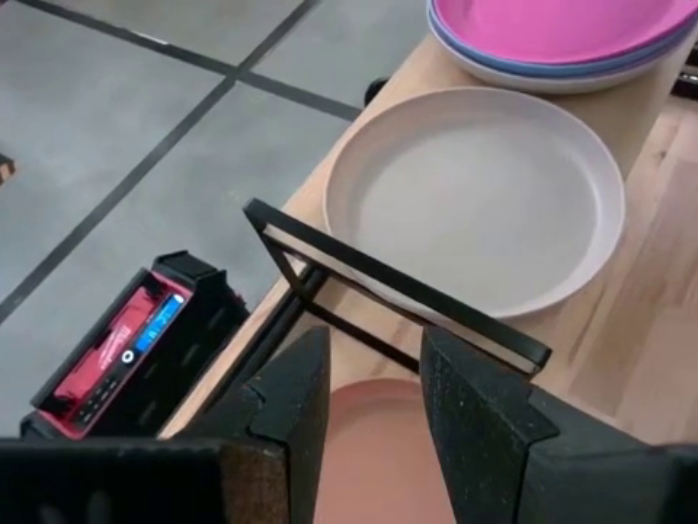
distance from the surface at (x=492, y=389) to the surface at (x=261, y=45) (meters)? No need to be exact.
2.4 meters
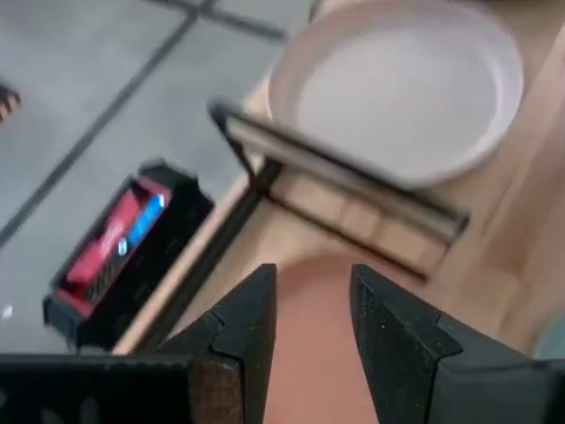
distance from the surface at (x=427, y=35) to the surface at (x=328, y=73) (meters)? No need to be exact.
0.1 meters
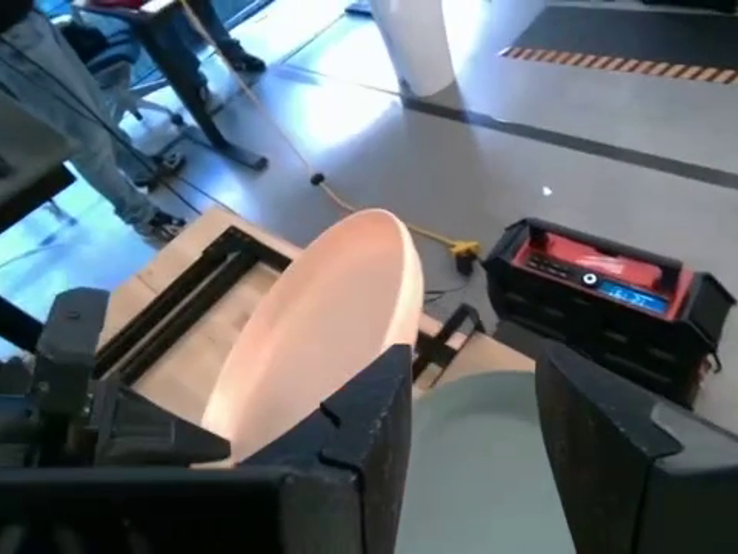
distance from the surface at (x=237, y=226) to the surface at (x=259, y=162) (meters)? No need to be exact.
1.9 meters
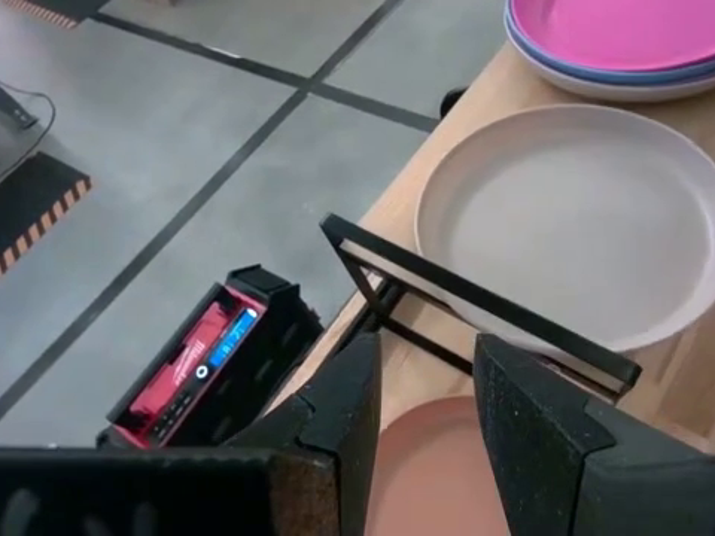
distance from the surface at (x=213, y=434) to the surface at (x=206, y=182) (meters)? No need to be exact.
1.2 meters
